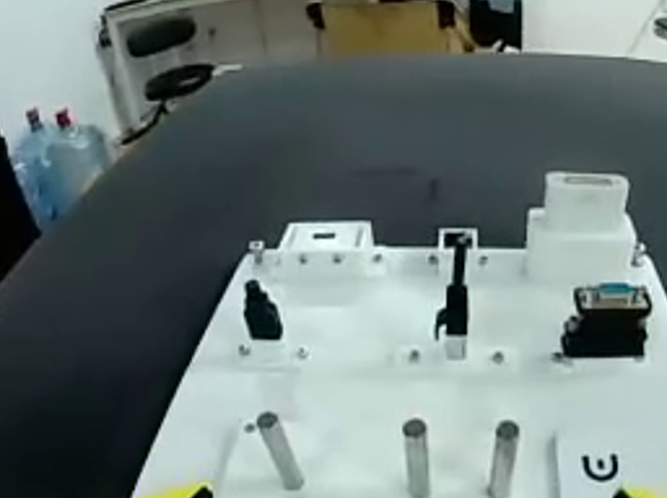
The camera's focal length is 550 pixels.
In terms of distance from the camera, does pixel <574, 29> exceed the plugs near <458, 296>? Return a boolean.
True
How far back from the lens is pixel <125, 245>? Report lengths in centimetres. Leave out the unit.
40.8
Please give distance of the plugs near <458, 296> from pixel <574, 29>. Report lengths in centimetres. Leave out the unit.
281.7
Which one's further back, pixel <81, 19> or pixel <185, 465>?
pixel <81, 19>
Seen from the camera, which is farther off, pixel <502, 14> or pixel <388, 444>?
pixel <502, 14>
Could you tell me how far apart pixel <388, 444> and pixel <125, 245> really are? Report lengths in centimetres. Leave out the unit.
28.0
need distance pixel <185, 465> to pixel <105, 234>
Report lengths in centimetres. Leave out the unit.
26.2
